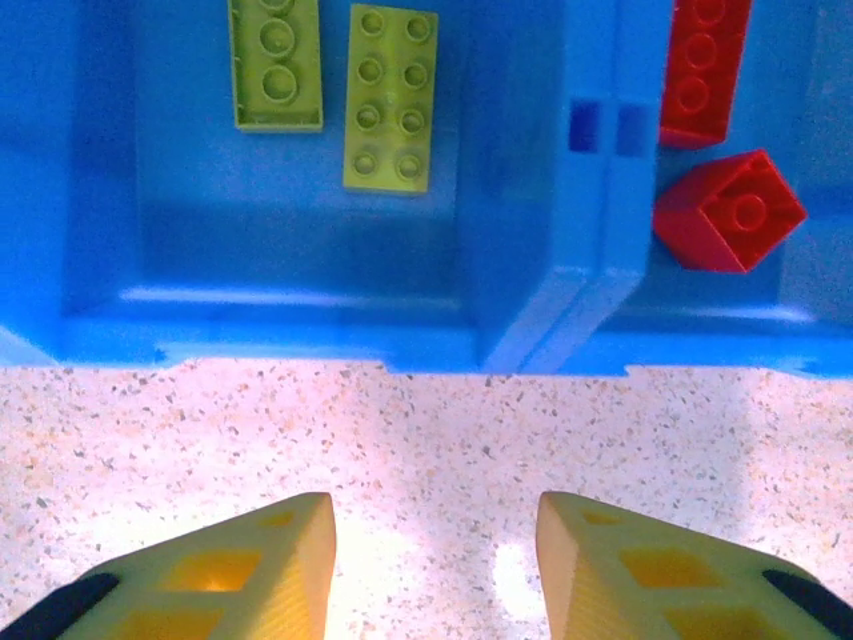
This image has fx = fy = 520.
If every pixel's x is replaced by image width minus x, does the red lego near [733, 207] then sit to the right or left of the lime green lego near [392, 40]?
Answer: left
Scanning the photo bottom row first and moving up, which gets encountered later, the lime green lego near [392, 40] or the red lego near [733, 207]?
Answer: the lime green lego
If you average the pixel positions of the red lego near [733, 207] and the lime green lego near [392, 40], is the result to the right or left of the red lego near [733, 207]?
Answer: left
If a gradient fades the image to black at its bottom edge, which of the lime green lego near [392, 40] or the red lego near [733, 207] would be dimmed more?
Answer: the red lego
